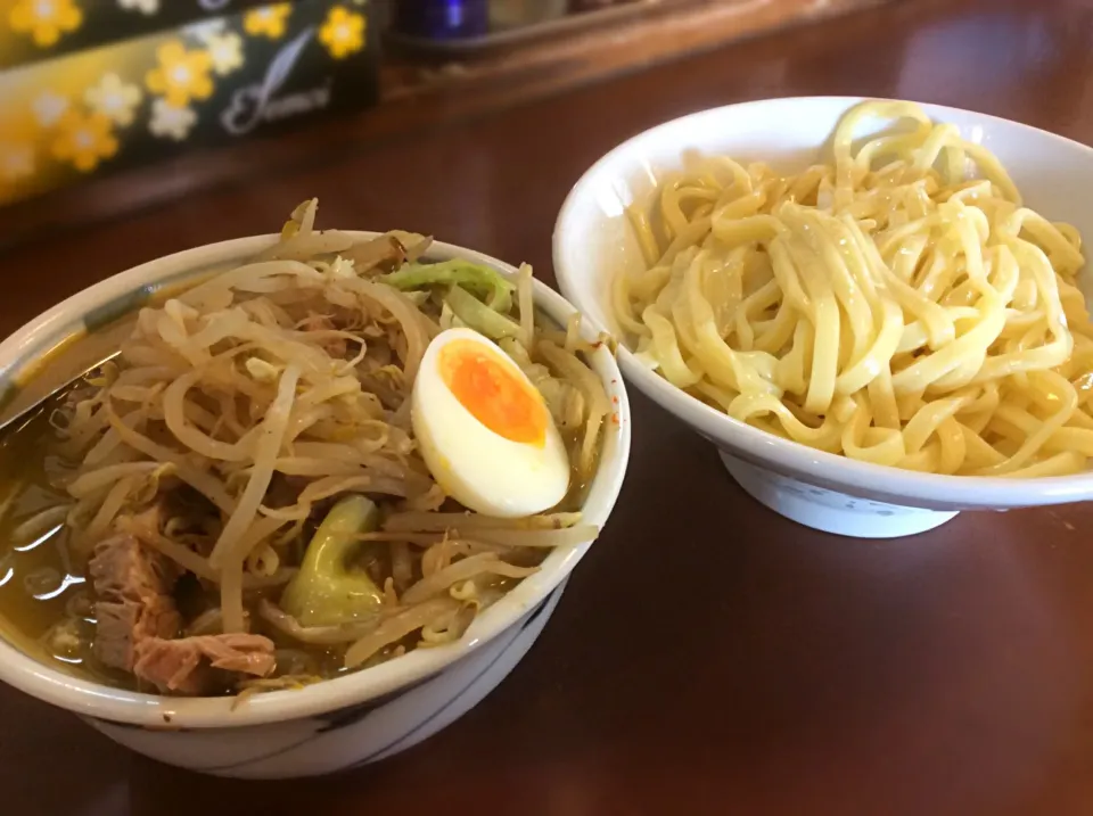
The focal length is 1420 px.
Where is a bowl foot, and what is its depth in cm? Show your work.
Location: (832, 505)
Edge pixels: (721, 460), (939, 526)
Apparent span = sqrt((939 - 721)**2 + (526 - 460)**2) = 228 px
Real span ~ 7.5 cm
Depth = focal length * real span / apparent span = 1420 * 7.5 / 228 = 46.7 cm
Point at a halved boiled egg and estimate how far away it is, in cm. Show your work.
Location: (486, 429)
Edge pixels: (434, 338), (536, 511)
Apparent span = sqrt((536 - 434)**2 + (511 - 338)**2) = 201 px
Real span ~ 5.5 cm
Depth = focal length * real span / apparent span = 1420 * 5.5 / 201 = 38.9 cm
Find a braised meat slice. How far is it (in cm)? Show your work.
Location: (202, 660)
Edge pixels: (133, 667), (272, 652)
Apparent span = sqrt((272 - 133)**2 + (667 - 652)**2) = 140 px
Real span ~ 3.4 cm
Depth = focal length * real span / apparent span = 1420 * 3.4 / 140 = 34.5 cm
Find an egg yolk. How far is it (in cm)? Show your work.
Location: (493, 393)
Edge pixels: (443, 347), (545, 441)
Apparent span = sqrt((545 - 443)**2 + (441 - 347)**2) = 139 px
Real span ~ 3.9 cm
Depth = focal length * real span / apparent span = 1420 * 3.9 / 139 = 39.8 cm
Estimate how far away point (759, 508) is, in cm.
48.1
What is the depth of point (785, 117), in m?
0.56
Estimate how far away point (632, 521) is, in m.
0.47
